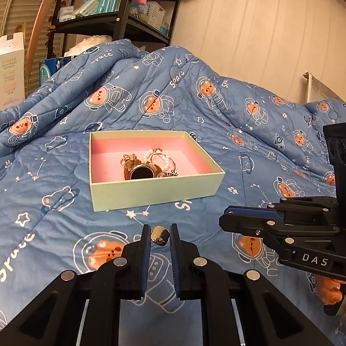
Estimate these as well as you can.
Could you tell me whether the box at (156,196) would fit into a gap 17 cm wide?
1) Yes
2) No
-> 2
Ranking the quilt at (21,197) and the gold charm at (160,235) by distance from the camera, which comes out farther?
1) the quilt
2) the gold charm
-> 1
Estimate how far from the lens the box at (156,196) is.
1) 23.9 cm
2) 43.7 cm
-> 1
